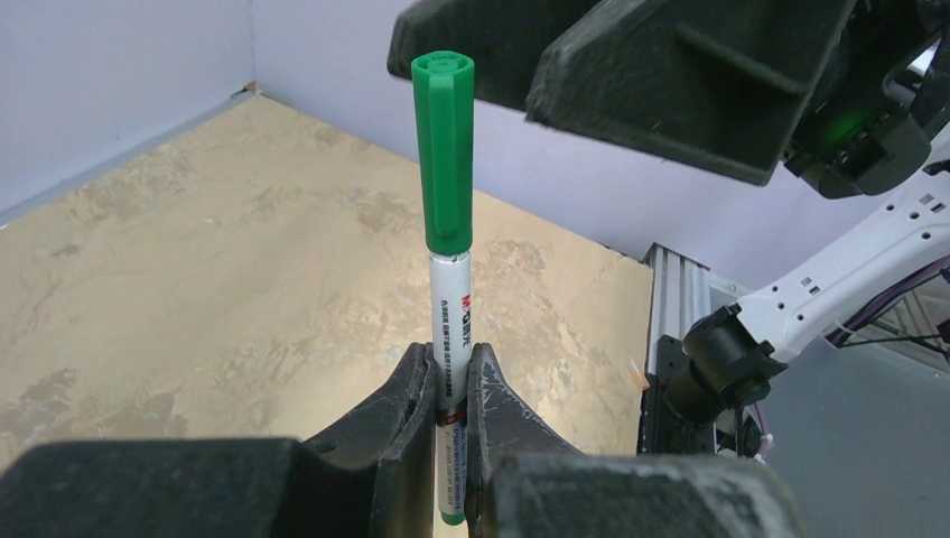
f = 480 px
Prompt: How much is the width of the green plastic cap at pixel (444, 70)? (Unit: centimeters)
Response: From the image, the width of the green plastic cap at pixel (444, 70) is estimated at 1.0 cm.

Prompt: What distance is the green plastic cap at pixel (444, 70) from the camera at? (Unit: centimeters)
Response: From the lens, the green plastic cap at pixel (444, 70) is about 8.6 cm away.

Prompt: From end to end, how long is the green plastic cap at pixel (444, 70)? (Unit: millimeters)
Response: The estimated length of the green plastic cap at pixel (444, 70) is 42 mm.

